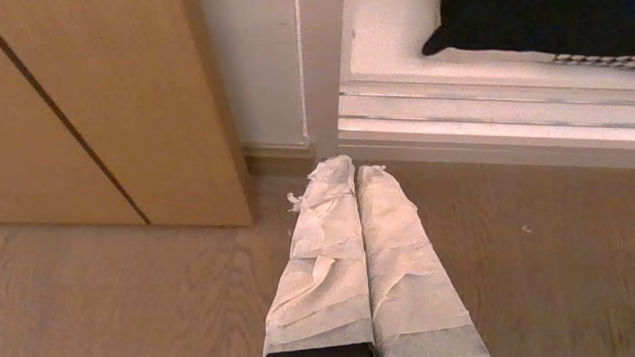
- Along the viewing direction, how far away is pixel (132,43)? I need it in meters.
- 0.395 m
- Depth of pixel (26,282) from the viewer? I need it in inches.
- 28.4 in
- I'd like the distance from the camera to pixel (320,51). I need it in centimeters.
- 58.8 cm
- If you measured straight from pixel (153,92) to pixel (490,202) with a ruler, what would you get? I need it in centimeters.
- 54.1 cm
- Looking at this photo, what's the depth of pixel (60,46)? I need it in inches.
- 15.6 in
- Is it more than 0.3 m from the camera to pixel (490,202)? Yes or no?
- Yes
